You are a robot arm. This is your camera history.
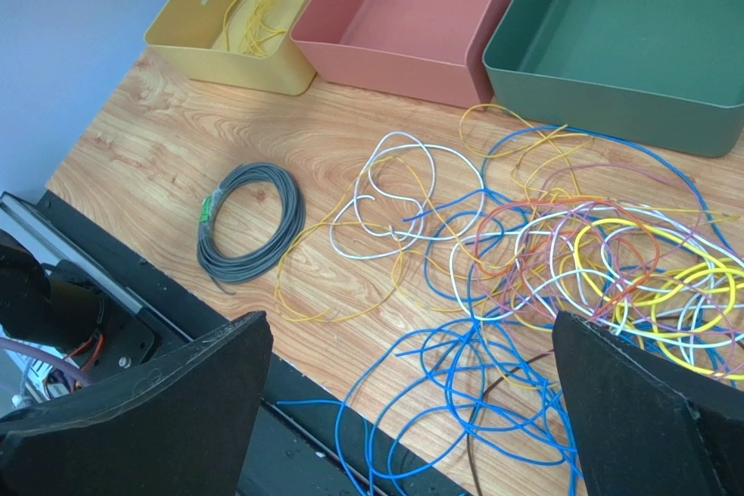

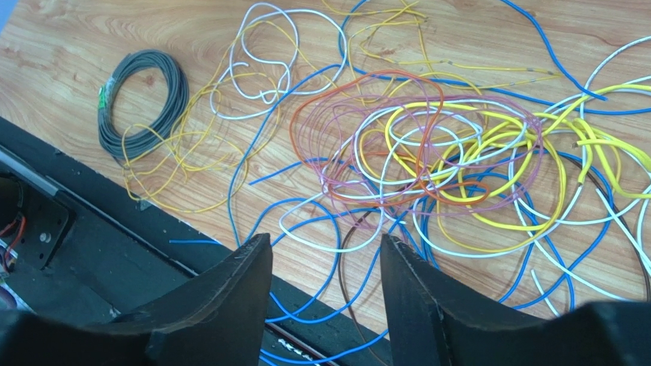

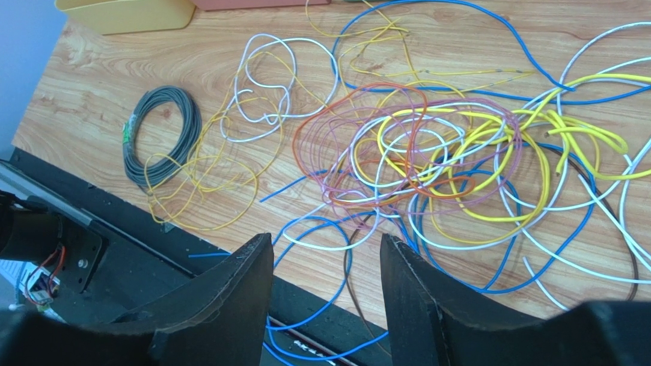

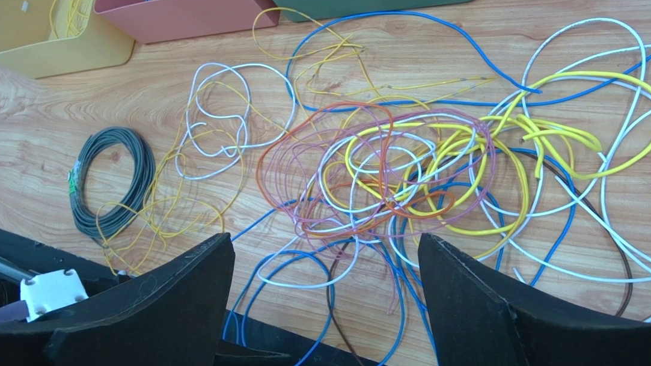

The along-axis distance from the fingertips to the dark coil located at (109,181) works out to 205 mm.
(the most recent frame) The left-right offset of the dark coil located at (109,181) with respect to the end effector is 239 mm to the left.
